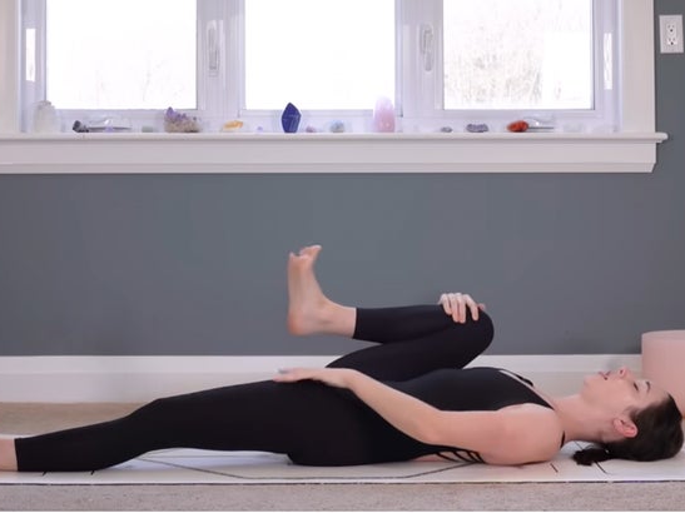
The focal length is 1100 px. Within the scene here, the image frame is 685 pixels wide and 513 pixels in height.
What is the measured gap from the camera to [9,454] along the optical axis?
7.67ft

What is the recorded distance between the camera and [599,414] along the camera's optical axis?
2403mm

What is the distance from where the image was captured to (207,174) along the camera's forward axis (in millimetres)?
3531

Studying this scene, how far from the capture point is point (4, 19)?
3478mm

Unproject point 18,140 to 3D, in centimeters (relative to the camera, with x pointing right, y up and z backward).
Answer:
(-102, 37, -346)

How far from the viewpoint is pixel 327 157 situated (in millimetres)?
3504

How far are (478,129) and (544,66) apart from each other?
0.33 meters

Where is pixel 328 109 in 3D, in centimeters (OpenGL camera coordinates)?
(-5, 49, -364)

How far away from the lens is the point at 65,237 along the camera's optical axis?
3.53 m

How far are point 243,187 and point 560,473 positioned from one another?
156cm

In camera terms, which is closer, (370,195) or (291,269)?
(291,269)

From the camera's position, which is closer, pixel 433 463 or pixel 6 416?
pixel 433 463

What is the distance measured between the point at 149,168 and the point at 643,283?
163cm

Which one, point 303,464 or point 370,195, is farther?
point 370,195

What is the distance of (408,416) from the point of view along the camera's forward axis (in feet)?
7.23

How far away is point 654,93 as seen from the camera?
11.6ft

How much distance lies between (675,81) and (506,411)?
171cm

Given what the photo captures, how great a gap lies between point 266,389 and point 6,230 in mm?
1567

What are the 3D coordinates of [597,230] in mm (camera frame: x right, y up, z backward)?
(823, 83, -3573)

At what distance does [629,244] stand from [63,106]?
6.26 ft

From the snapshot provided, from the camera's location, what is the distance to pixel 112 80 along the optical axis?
3.64 metres
